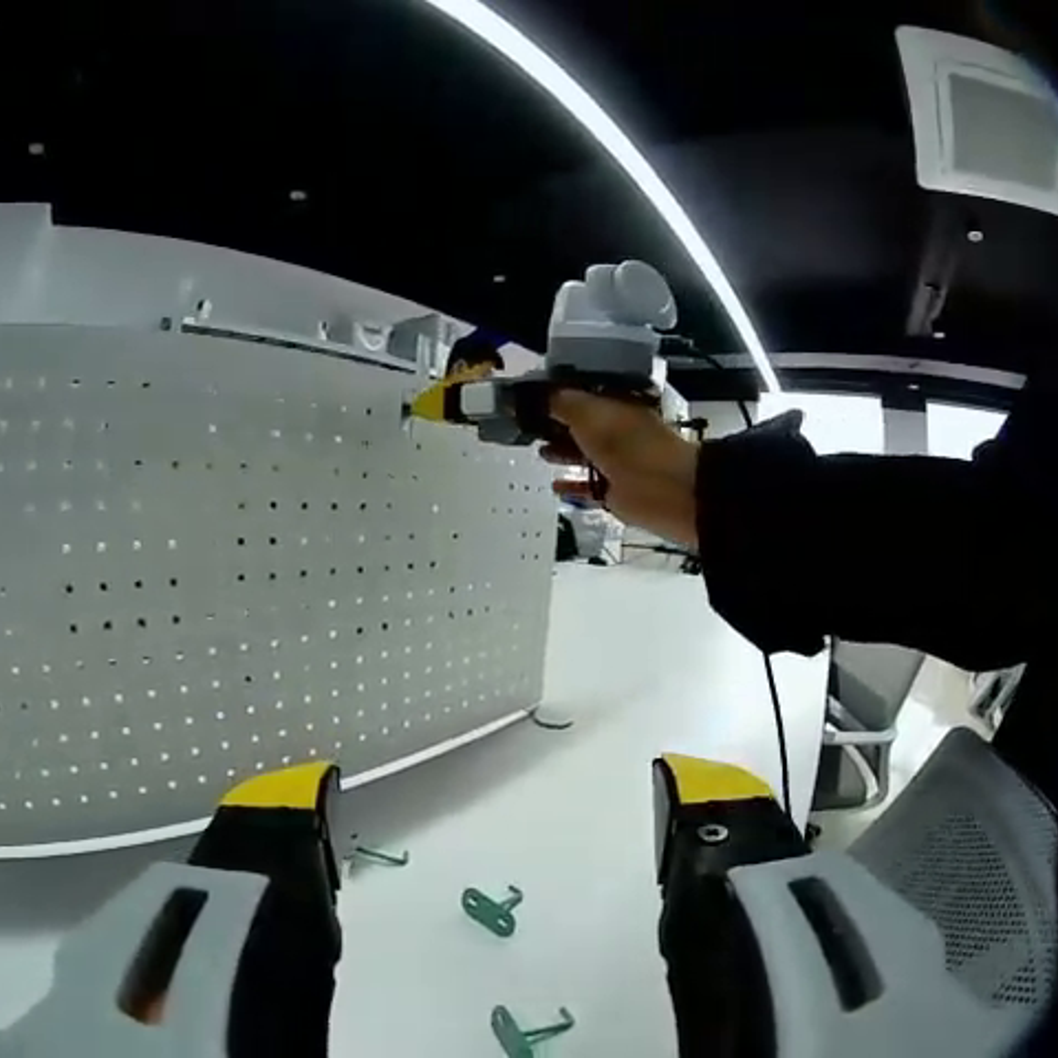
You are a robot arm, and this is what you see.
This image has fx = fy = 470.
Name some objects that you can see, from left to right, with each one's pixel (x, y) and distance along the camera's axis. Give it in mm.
green plastic hook: [497, 918], 224 mm
gray mesh chair: [867, 686], 881 mm

